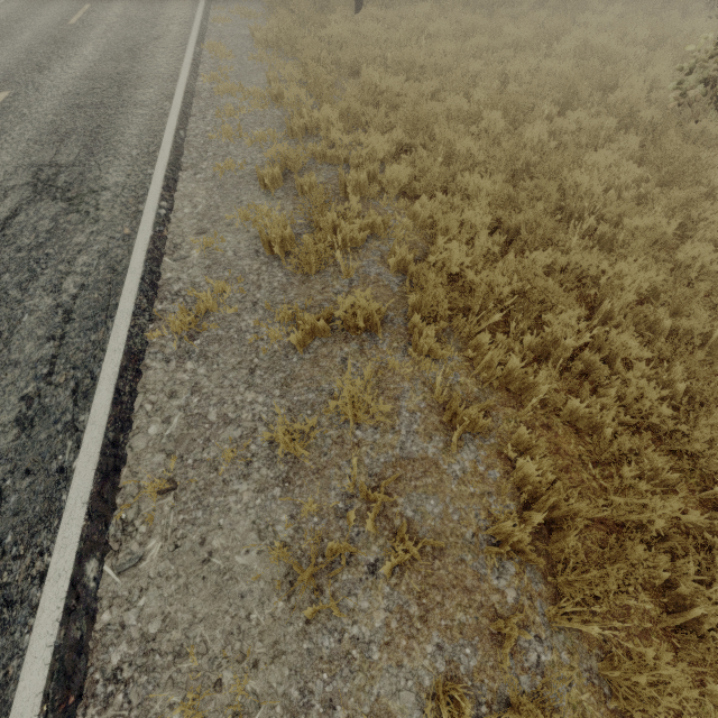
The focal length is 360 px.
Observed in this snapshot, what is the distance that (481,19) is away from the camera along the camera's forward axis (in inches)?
412

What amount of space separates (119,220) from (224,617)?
5.26 meters

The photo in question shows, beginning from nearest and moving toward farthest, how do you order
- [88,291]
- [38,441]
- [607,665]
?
1. [607,665]
2. [38,441]
3. [88,291]

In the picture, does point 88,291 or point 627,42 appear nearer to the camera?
point 88,291

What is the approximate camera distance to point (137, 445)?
3373 mm

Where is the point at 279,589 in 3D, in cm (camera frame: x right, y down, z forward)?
(-60, 175, 273)

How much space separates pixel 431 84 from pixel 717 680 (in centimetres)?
976

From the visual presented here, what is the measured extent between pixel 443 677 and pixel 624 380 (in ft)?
11.0

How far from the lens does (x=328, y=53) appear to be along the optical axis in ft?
31.2

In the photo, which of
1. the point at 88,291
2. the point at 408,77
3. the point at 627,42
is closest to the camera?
the point at 88,291

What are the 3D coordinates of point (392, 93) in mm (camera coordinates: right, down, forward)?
(668, -5355, 7246)

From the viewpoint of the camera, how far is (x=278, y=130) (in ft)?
23.2

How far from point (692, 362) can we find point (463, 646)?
137 inches

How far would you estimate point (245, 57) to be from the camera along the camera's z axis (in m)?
9.48

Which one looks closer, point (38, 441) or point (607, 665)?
point (607, 665)

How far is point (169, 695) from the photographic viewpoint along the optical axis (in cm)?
241

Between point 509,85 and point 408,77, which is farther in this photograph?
point 408,77

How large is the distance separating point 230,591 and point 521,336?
385cm

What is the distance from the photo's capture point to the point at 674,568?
2.79 metres

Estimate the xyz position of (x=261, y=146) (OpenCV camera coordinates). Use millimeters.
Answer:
(-1796, -3935, 6645)

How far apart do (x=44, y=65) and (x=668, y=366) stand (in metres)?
13.8

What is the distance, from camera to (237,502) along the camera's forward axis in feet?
10.2

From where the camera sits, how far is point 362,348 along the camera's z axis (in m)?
4.02
